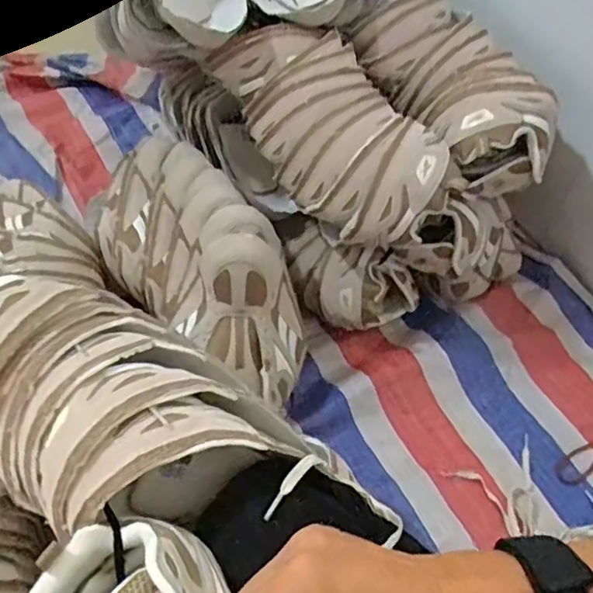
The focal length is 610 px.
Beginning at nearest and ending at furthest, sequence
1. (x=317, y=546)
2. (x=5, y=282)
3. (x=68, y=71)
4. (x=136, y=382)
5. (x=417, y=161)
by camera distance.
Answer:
(x=317, y=546) < (x=136, y=382) < (x=5, y=282) < (x=417, y=161) < (x=68, y=71)

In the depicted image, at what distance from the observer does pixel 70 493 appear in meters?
0.40

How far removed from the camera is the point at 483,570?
0.28 metres

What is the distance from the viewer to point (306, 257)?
2.779 feet

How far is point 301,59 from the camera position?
0.78 meters

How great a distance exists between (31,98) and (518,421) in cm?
104.8

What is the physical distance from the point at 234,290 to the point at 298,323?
105 mm

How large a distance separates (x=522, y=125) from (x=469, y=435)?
0.40m

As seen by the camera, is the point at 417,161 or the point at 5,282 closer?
the point at 5,282

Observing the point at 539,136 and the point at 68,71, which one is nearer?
the point at 539,136

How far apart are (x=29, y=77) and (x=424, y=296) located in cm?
89.9

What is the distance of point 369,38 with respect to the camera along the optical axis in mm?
868

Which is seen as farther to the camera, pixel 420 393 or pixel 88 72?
pixel 88 72

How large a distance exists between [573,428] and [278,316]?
0.43 metres

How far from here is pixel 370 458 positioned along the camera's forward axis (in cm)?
77.8

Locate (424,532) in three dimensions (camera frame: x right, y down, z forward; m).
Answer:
(0.152, 0.279, 0.722)

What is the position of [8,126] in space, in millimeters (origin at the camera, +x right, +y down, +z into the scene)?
(-523, -308, 1111)

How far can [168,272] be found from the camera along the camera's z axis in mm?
778

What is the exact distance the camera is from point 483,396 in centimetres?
83.6

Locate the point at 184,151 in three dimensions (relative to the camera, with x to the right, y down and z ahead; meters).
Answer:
(-0.147, -0.190, 0.802)

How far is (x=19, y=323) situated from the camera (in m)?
0.45

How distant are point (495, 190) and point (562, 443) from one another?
34.3cm

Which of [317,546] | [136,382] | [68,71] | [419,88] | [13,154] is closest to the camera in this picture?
[317,546]
